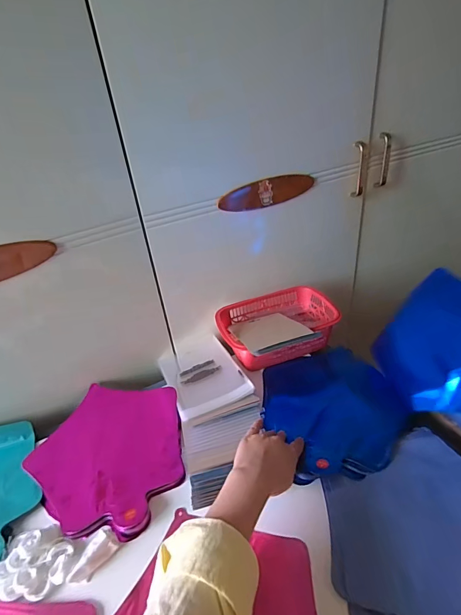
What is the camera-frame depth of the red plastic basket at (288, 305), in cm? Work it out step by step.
Edge pixels: (226, 344), (338, 309)
Real size across the view ≈ 22.4 cm
Apparent size = sqrt((338 - 226)^2 + (344 - 309)^2) = 117 px
Focal length ≈ 360 px
Distance from the camera = focal length * real size / apparent size = 360 * 22.4 / 117 = 68.9 cm
